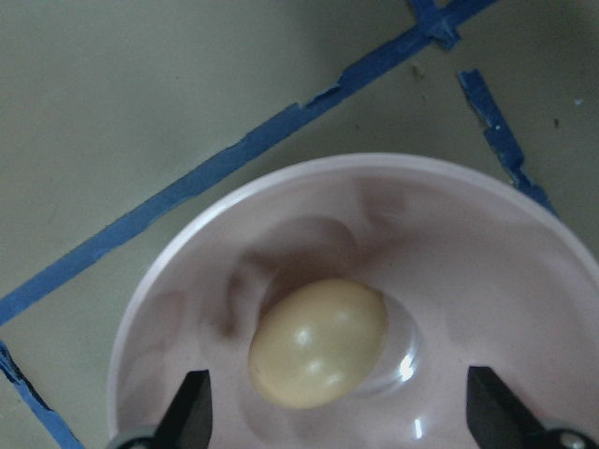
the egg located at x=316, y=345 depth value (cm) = 15.5
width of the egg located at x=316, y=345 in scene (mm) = 57
